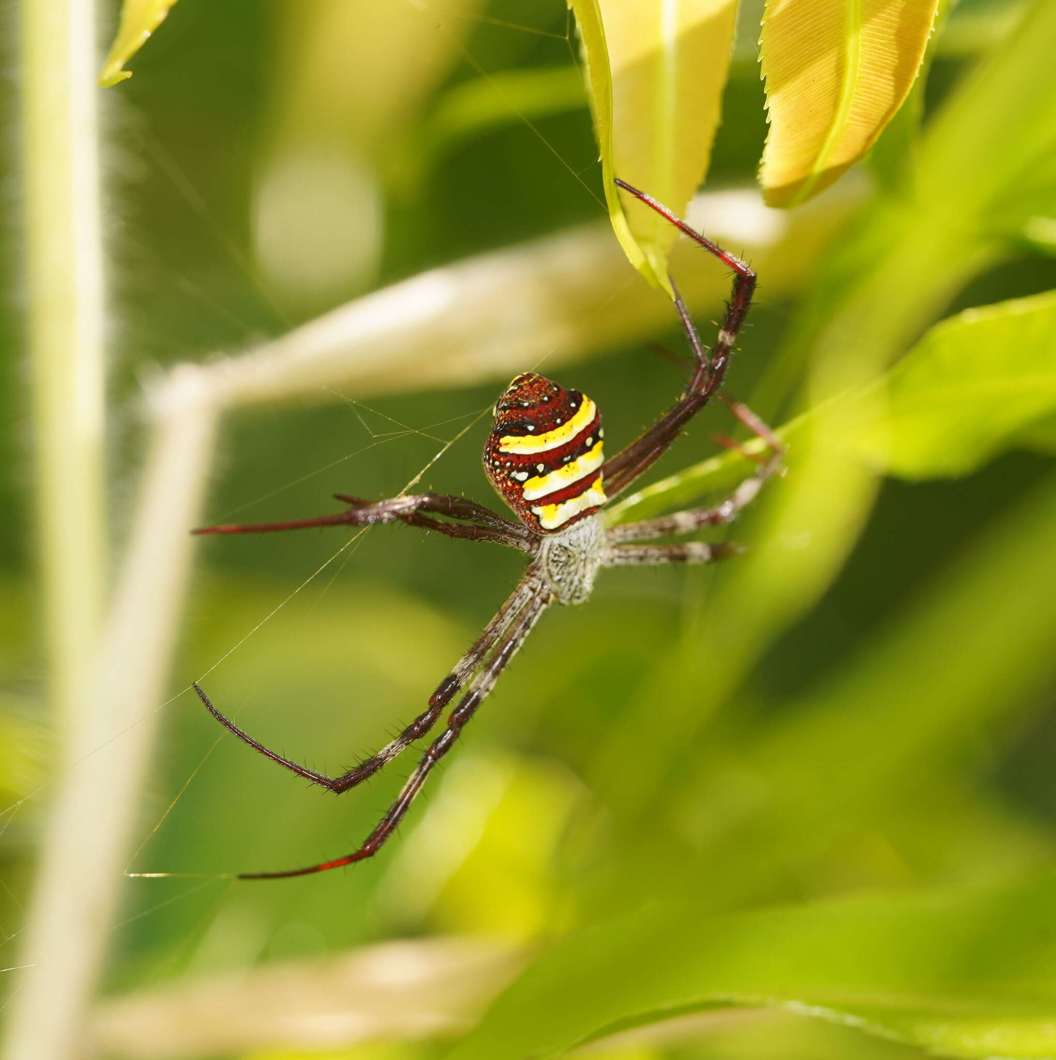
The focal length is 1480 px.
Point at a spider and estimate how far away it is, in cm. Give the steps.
Location: (544, 530)
Opposite edges: (241, 874), (750, 270)
Apparent size = √((750 − 241)² + (874 − 270)²) = 790 px
Physical size ≈ 4.9 cm
Distance = focal length × physical size / apparent size = 1480 × 4.9 / 790 = 9.2 cm
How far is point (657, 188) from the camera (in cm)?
6.7
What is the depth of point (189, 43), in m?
0.094
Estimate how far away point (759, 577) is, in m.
0.088
